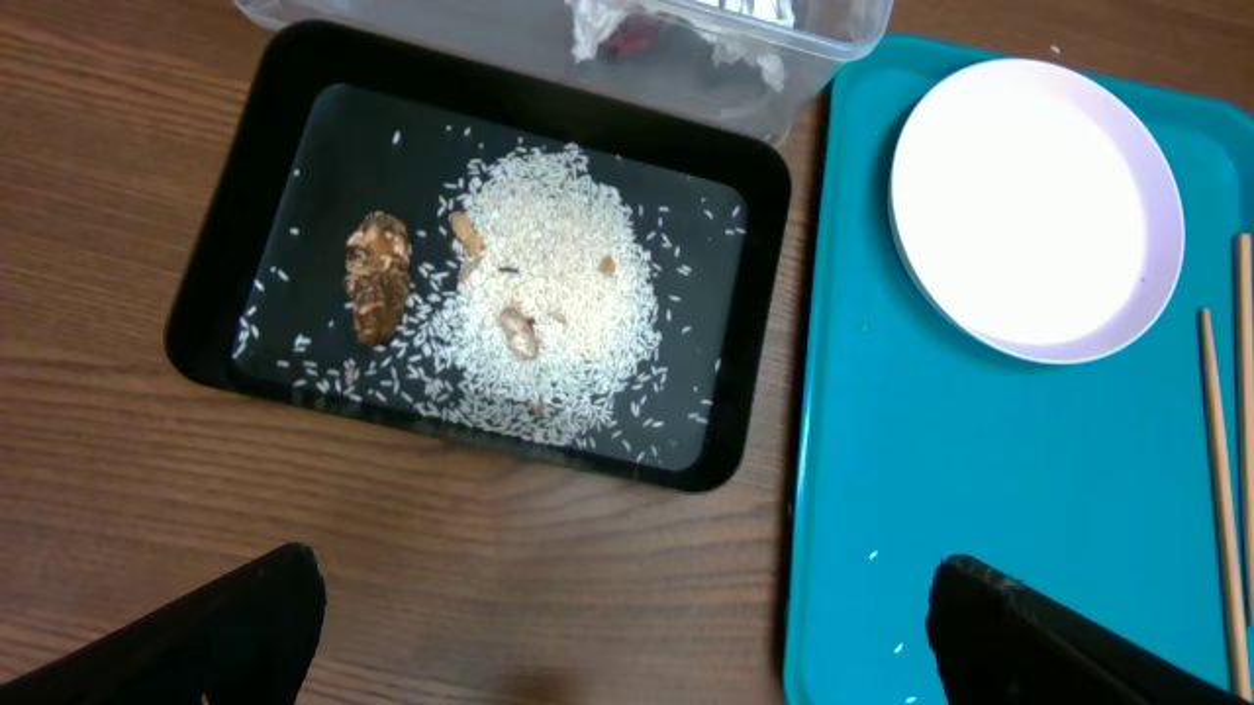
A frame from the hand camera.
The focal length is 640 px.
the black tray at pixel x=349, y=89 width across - 18.8 cm
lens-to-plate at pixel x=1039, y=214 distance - 38.7 cm
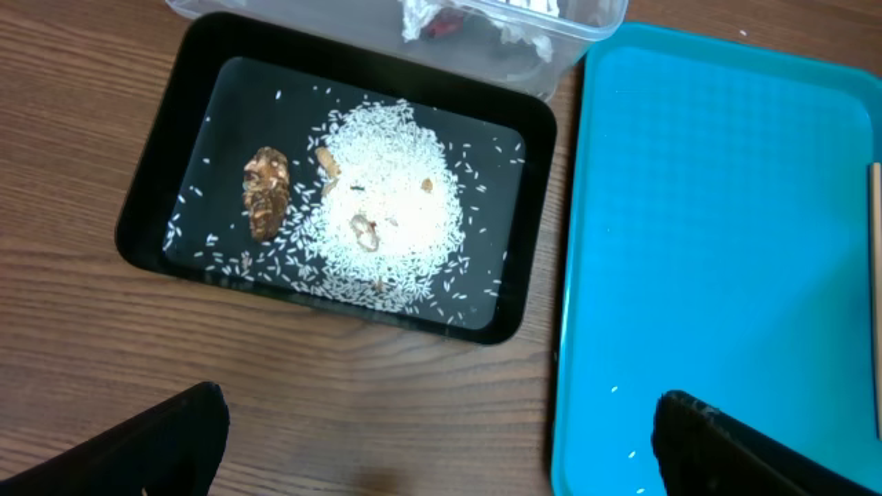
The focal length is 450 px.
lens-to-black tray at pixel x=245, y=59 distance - 34.3 cm
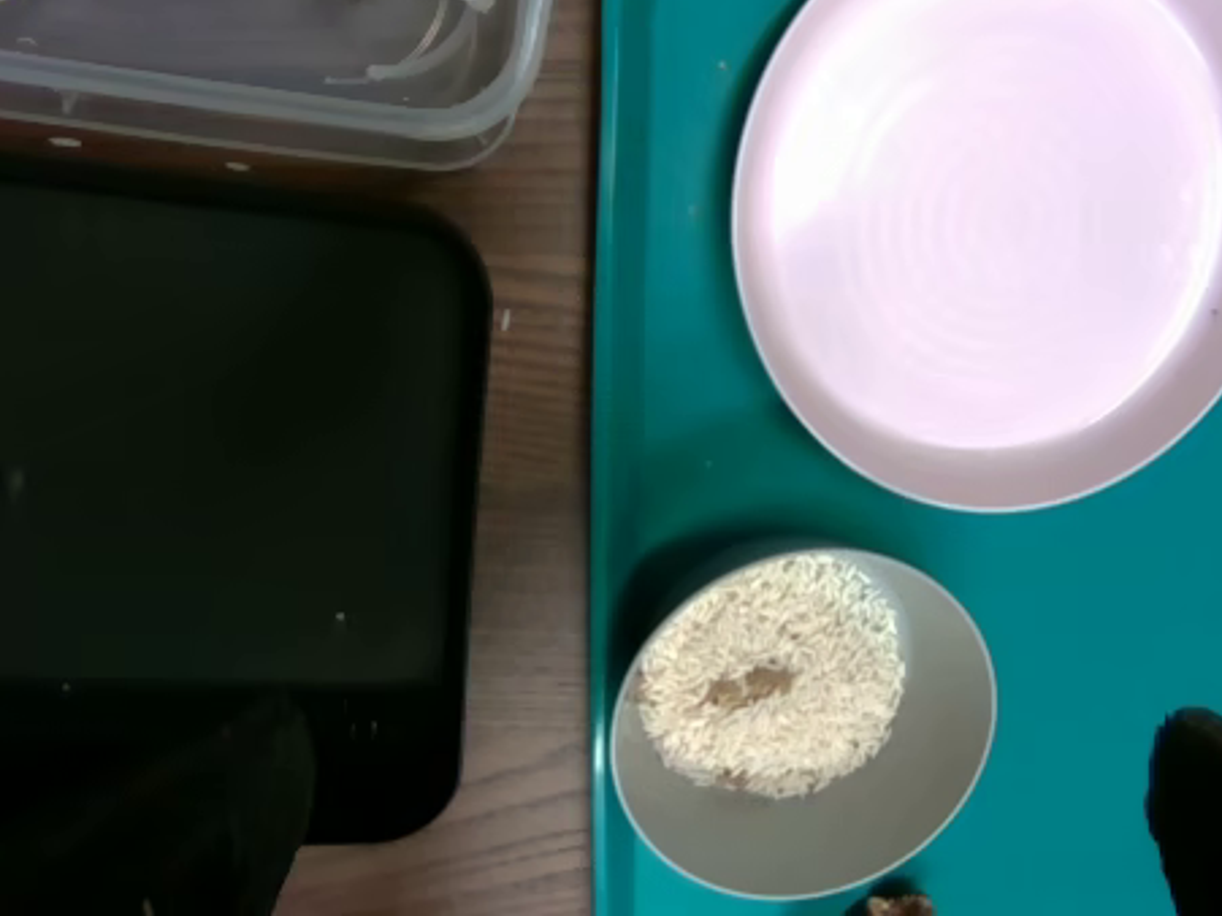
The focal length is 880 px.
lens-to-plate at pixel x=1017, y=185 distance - 28.0 cm
